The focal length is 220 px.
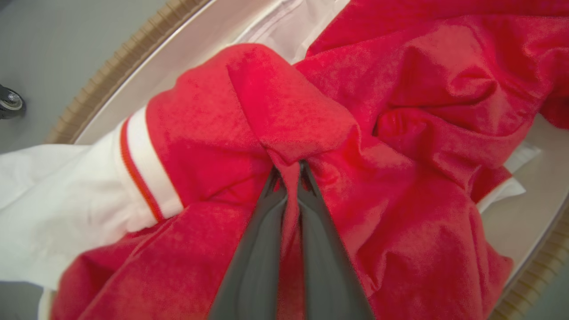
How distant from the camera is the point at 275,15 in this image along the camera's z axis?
0.536 ft

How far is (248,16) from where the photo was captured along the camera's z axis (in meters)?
0.15

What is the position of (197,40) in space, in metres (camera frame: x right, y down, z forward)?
(-0.056, -0.072, 0.136)

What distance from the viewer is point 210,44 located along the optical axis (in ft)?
0.47

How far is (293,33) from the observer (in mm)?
181

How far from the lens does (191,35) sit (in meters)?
0.13

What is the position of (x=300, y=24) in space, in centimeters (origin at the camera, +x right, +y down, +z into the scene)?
(1.2, -10.6, 17.8)

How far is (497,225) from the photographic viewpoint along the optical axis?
12.2 cm

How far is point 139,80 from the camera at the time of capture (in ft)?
0.41

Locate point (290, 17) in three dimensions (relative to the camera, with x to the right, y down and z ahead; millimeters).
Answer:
(3, -107, 170)

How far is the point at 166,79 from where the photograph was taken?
13.6 cm

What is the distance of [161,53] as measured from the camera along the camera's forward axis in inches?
4.91

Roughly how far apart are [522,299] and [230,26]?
9.06 inches
